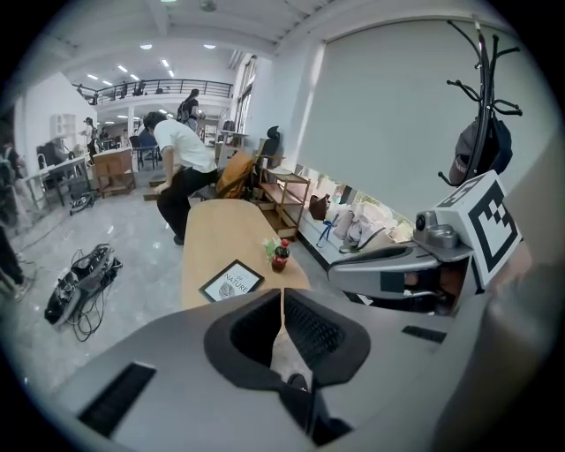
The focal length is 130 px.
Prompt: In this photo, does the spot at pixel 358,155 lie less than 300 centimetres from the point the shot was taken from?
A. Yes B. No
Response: A

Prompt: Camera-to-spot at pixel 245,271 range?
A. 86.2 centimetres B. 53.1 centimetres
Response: B

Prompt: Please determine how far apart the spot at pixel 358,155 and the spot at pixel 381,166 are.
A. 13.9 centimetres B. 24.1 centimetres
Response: B

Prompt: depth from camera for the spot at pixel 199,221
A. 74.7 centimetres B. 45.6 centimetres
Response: A

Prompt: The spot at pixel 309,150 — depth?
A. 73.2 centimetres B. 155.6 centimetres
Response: B

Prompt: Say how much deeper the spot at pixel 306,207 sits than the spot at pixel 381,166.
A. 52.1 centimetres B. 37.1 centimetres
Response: A

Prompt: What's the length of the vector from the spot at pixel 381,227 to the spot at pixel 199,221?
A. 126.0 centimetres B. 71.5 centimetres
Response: A

